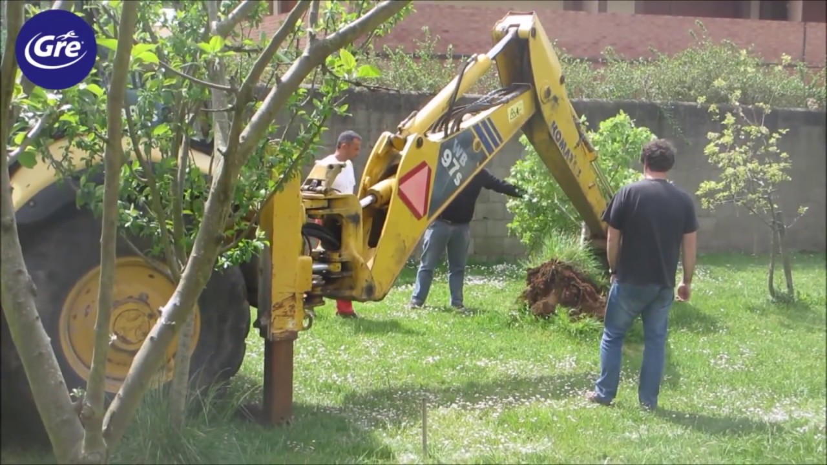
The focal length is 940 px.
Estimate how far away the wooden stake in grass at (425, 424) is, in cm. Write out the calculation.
Edge pixels: (424, 398), (425, 457)
Actual span ≈ 28.9 cm
Apparent span = sqrt((425 - 424)^2 + (457 - 398)^2) = 59 px
Distance from the camera = focal length * actual span / apparent span = 940 * 28.9 / 59 = 460.4 cm
